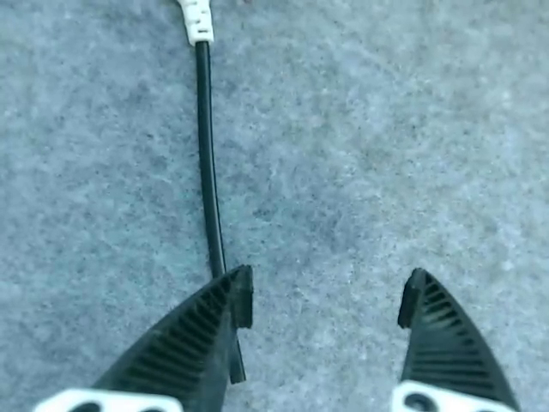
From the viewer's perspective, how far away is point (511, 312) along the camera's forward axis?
151 millimetres

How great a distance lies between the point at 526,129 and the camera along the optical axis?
6.28 inches

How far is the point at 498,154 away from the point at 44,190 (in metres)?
0.179

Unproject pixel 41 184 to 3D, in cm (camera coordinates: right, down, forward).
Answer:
(-9.3, -0.8, 14.9)

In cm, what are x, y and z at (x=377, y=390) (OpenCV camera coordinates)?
(3.5, 6.9, 14.5)

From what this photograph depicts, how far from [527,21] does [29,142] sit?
211mm

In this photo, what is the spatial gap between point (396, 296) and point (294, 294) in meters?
0.039

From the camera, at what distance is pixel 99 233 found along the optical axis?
0.484 feet

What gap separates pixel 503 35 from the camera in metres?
0.165

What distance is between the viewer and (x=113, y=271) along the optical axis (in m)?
0.146

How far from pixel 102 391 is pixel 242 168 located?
9.5cm

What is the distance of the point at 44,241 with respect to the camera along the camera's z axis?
0.480 feet

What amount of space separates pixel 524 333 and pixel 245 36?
0.161 meters

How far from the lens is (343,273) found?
0.150 m

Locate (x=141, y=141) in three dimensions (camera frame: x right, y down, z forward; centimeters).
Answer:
(-5.6, -2.6, 15.2)

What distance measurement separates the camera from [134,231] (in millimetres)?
148

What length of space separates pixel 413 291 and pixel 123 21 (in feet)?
0.493

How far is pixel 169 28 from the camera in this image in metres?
0.158
